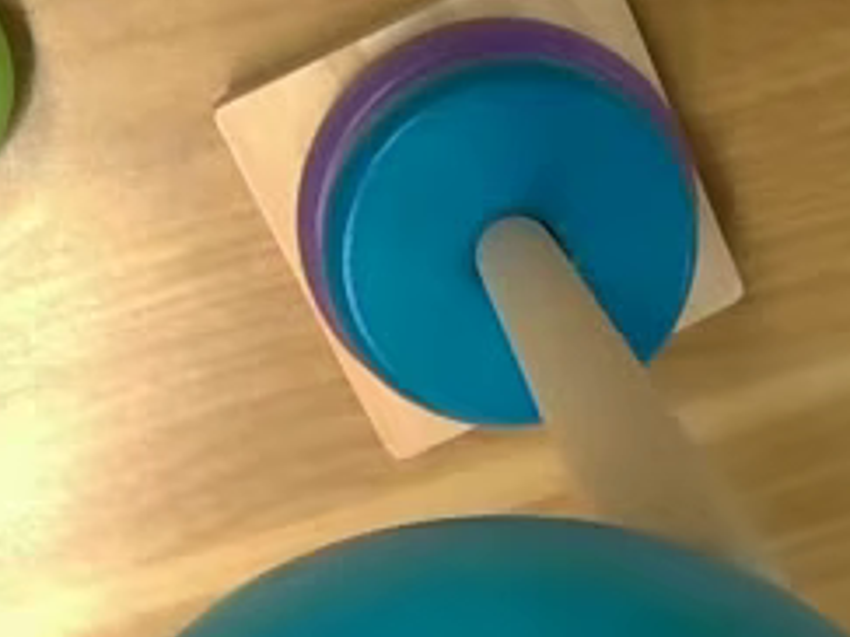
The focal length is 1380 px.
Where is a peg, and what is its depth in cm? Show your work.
Position in the image: (582, 372)
Edge pixels: (560, 454), (660, 389)
Span in pixels = sqrt((660 - 560)^2 + (454 - 389)^2) = 119 px
Physical span ≈ 1.3 cm
Depth = focal length * physical span / span in pixels = 1380 * 1.3 / 119 = 15.1 cm
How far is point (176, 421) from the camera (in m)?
0.303
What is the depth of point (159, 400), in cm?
30.1
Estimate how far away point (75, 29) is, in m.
0.278
